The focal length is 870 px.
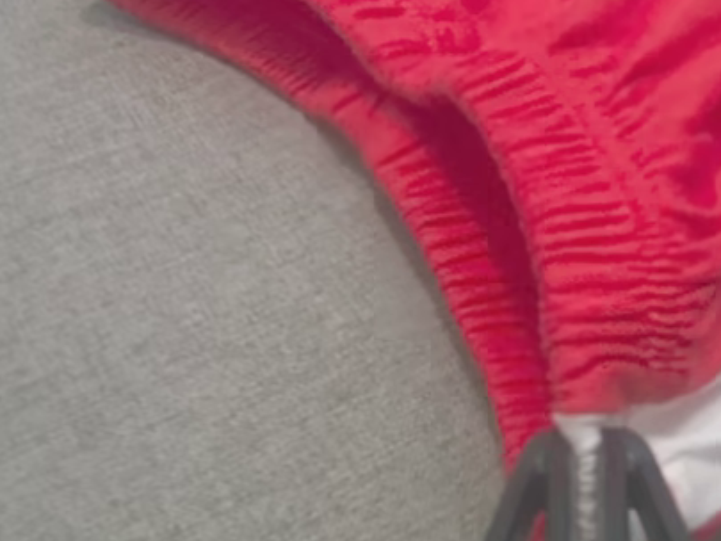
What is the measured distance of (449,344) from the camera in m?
0.149

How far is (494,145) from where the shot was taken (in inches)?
5.49

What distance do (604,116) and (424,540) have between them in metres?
0.072

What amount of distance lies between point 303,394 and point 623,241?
0.057 meters

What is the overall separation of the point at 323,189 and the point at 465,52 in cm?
3.7

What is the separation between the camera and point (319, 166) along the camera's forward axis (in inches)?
7.09

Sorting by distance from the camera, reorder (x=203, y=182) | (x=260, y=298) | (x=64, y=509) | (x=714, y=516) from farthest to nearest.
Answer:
(x=203, y=182), (x=260, y=298), (x=64, y=509), (x=714, y=516)

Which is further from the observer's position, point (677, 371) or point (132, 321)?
point (132, 321)

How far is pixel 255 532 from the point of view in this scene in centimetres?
13.2

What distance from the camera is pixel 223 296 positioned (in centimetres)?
16.1

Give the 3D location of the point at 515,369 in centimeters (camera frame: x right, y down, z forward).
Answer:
(2.3, 1.5, 13.4)

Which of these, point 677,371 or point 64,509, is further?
point 64,509

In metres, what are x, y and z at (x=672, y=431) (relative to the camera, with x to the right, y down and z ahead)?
(0.043, 0.022, 0.116)

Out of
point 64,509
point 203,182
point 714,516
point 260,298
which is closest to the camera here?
point 714,516

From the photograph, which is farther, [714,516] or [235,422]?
[235,422]

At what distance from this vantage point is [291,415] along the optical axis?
5.67 inches

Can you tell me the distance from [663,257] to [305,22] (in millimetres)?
104

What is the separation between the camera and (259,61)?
0.200 metres

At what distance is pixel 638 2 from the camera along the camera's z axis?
0.165 metres

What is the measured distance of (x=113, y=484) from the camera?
5.55 inches

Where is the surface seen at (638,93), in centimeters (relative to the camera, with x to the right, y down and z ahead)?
(4.6, -3.0, 14.6)

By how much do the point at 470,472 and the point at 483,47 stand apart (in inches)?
2.99
